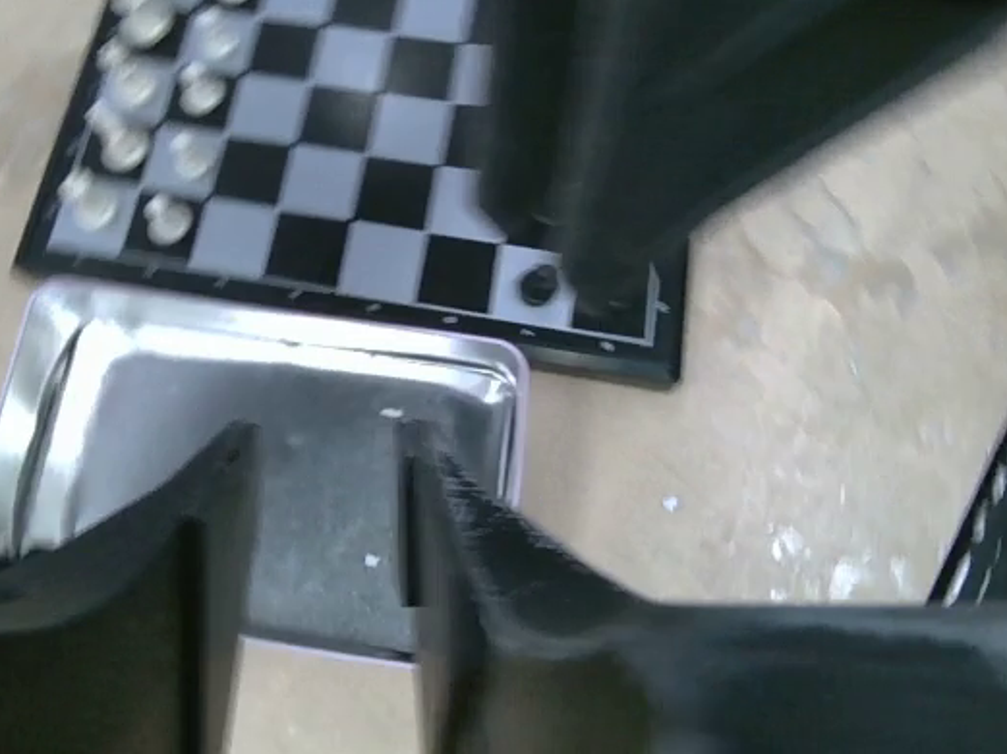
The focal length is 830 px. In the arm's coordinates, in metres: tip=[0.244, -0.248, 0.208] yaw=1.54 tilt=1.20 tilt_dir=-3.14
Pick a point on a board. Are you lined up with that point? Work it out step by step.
Board: pixel (337, 231)
Where the gripper would land if lowered vertically: (396, 537)
Offset right in the picture ≈ -0.024 m
Offset up in the picture ≈ 0.124 m
Picture right, in the arm's axes = (cos(yaw), sin(yaw)) = (cos(1.54), sin(1.54)) = (0.031, 1.000)
Picture up, in the arm's axes = (-sin(yaw), cos(yaw)) = (-1.000, 0.031)
Move = offset right × picture right + offset up × picture up = -0.024 × (0.031, 1.000) + 0.124 × (-1.000, 0.031) = (-0.125, -0.020) m
New position = tip + move = (0.244, -0.248) + (-0.125, -0.020) = (0.119, -0.268) m
Distance to move = √((-0.125)² + (-0.020)²) = 0.127 m
Lined up (within 0.02 m)? 0.127 ≥ 0.02, so no
